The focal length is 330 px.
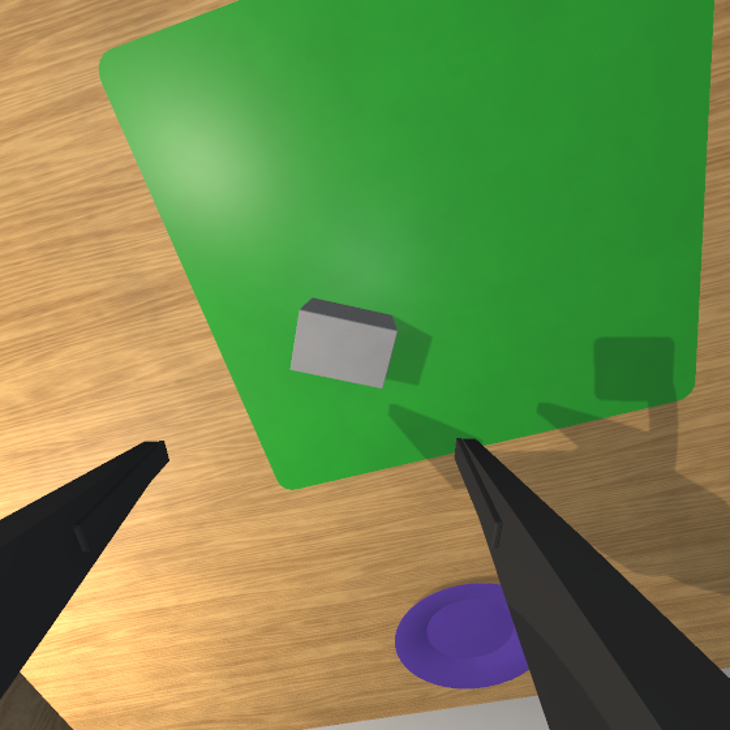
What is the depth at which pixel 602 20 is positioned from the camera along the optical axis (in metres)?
0.210

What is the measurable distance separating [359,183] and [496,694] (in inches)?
24.49

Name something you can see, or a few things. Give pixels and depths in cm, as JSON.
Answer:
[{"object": "block", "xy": [343, 343], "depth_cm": 22.2}, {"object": "plate", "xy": [462, 638], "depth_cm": 39.7}]

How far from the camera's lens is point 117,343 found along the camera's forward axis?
282mm

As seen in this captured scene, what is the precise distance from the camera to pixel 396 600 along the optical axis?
0.382 metres

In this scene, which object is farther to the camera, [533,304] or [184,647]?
[184,647]

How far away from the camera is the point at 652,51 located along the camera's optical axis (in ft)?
0.705

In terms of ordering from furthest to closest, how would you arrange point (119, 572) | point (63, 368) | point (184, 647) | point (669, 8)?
point (184, 647), point (119, 572), point (63, 368), point (669, 8)

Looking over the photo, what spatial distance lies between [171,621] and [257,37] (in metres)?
0.566

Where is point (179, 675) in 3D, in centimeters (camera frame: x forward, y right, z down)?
(42.8, -23.8, 39.8)

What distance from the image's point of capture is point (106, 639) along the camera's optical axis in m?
0.405

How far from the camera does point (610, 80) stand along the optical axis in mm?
220

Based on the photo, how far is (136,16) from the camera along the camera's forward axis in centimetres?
21.1

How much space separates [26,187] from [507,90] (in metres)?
0.346

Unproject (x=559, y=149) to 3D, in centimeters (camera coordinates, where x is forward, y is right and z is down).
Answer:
(23.3, 13.6, -15.0)

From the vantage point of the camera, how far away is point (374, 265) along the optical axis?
0.849 feet

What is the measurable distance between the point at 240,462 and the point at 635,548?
421 mm

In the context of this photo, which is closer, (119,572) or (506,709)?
(119,572)
